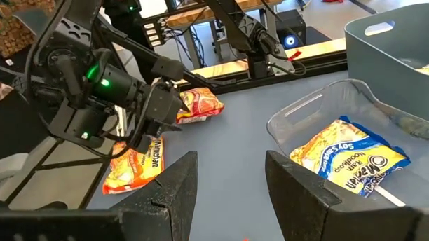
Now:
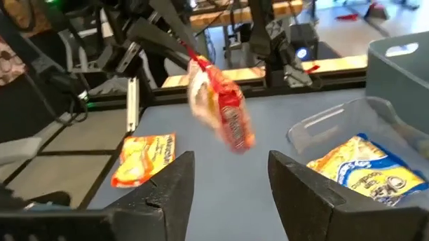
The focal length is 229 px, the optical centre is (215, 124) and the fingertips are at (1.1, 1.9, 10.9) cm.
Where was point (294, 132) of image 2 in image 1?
[274, 122]
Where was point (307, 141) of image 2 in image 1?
[289, 130]
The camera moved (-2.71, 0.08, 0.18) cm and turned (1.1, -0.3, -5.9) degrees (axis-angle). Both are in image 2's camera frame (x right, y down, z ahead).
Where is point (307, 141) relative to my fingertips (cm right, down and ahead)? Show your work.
Match in image 1: (289, 130)
Lens distortion: small
With the camera's turn undone = (289, 130) rotated by (-1.1, 0.3, 5.9) degrees = (289, 142)
Parallax in x = 289 - 307 = -18 px
Pixels from centre = 289 - 215 = 74 px
Depth = (focal length · move right - pixels from centre · move ahead) / parallax = (229 · (-2.71) - 74 · 0.18) / (-18) = (-620.59 - 13.32) / (-18) = -633.91 / (-18) = 35.2 cm
Right of the camera = (x - centre x) · depth / focal length = (307 - 215) · 35.2 / 229 = 14.1 cm
Down from the camera = (y - centre y) · depth / focal length = (141 - 124) · 35.2 / 229 = 2.6 cm
From the fingertips = (right, down, depth) - fingertips = (14.1, 2.6, 35.2) - (1.1, 1.9, 10.9) = (13.0, 0.7, 24.3) cm
Between the fingers? no
